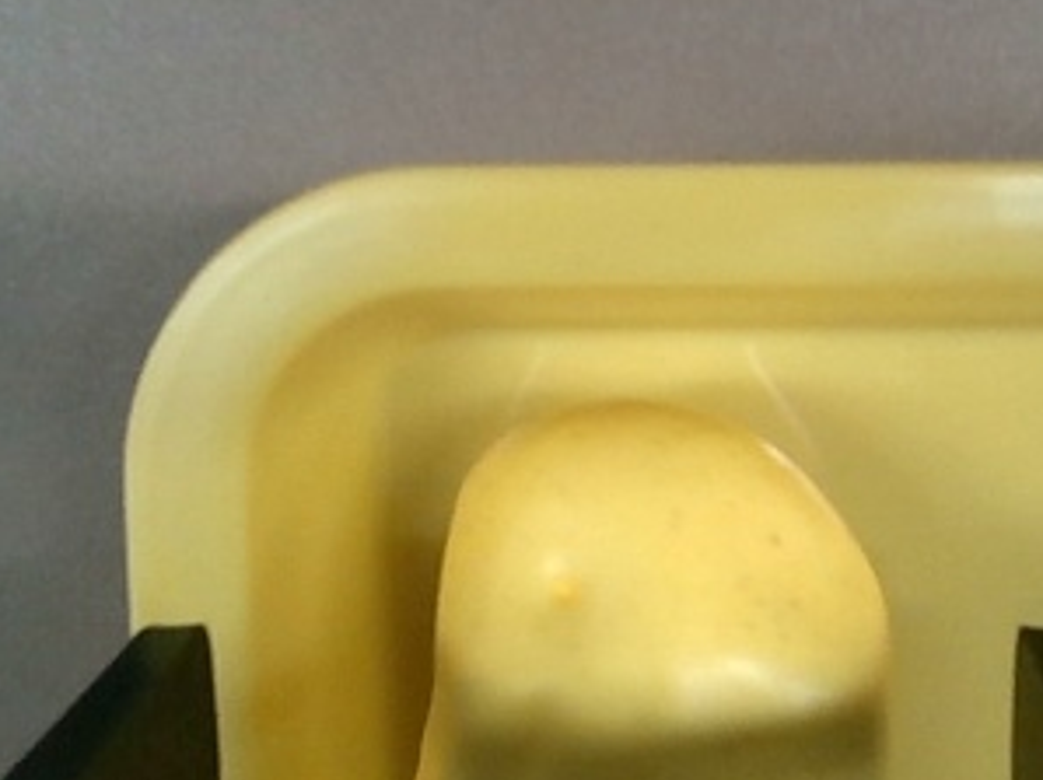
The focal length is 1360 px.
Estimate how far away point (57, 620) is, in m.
0.19
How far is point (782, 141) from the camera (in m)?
0.19
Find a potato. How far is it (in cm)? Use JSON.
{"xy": [663, 694], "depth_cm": 15.4}
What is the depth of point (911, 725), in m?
0.19
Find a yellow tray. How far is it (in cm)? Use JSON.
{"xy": [974, 229], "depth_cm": 17.1}
